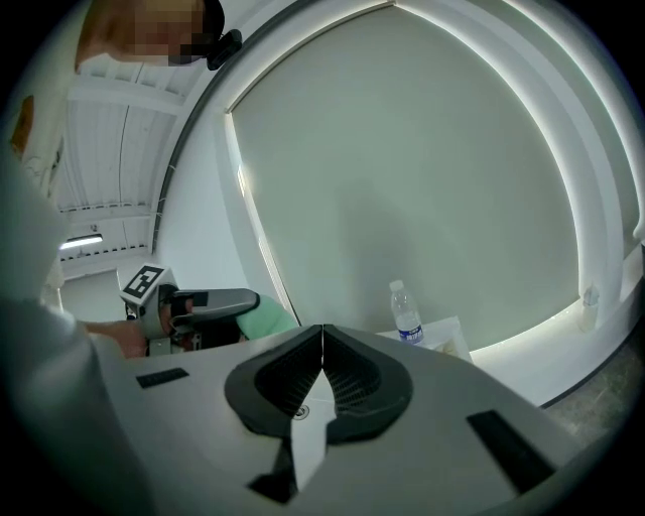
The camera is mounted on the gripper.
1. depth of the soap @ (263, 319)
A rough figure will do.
About 16 centimetres.
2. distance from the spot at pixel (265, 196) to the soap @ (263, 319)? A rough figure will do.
About 81 centimetres.
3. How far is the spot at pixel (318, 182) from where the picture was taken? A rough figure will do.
About 66 centimetres.
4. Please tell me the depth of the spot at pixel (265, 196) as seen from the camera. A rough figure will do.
About 81 centimetres.
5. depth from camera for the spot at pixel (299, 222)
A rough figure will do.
About 73 centimetres.
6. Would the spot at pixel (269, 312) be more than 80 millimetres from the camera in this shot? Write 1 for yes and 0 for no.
1
